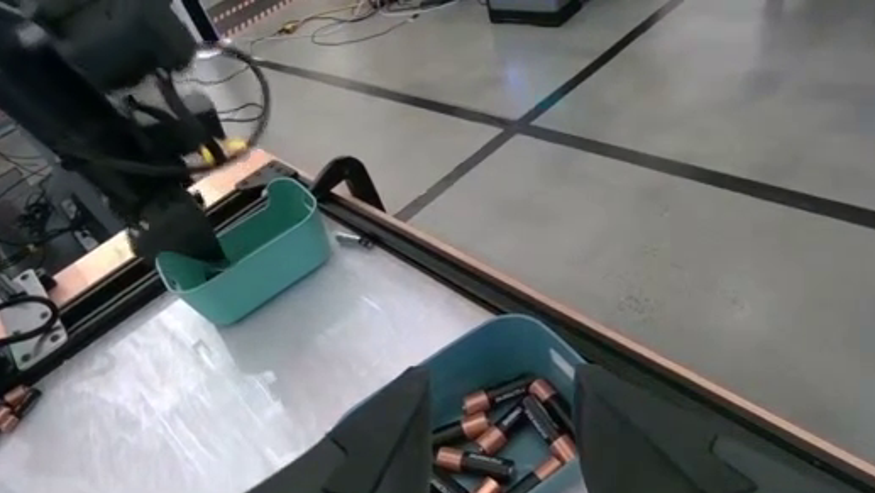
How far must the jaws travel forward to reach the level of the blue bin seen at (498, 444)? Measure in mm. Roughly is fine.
198 millimetres.

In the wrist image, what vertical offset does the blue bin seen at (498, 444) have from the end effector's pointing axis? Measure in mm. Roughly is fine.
150 millimetres down.

